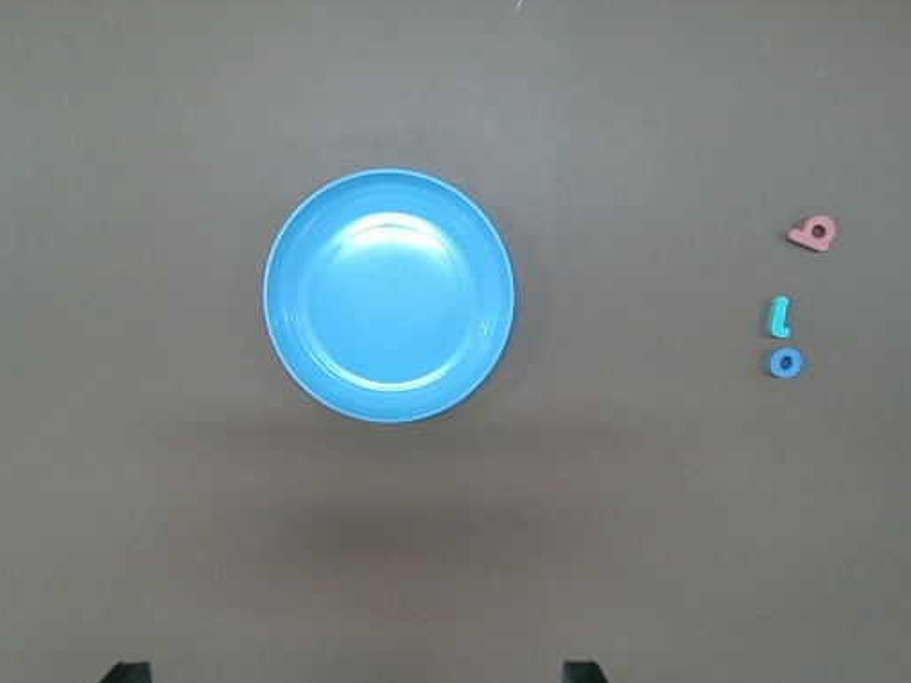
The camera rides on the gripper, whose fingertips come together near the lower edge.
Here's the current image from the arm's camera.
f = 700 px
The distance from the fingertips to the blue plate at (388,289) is 430mm.
